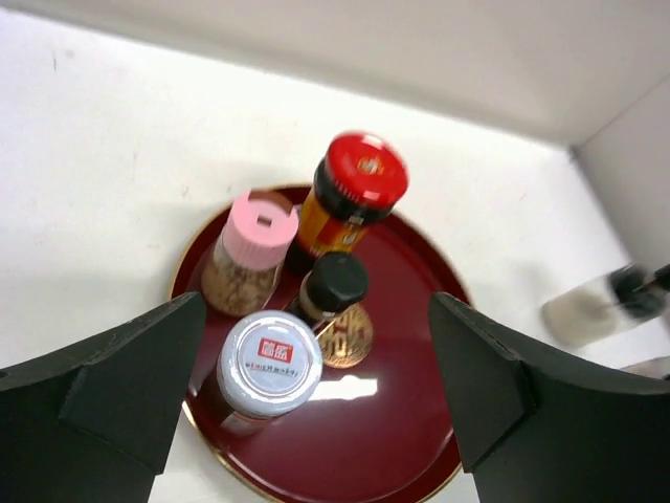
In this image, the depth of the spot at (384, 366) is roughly 0.38 m.
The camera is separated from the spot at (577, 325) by 0.46 m.
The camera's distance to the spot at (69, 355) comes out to 0.09 m.
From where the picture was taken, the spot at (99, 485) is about 0.08 m away.
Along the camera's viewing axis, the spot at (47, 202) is 0.33 m out.
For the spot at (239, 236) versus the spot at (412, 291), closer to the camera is the spot at (239, 236).
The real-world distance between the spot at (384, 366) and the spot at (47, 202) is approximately 0.32 m.
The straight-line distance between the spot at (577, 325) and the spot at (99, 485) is 0.50 m.
